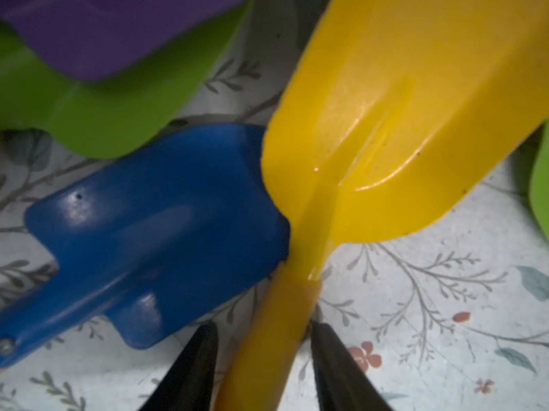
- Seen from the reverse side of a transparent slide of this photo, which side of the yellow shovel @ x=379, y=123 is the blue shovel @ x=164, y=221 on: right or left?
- Right
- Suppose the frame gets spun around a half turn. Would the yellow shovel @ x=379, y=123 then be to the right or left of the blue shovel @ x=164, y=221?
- Left
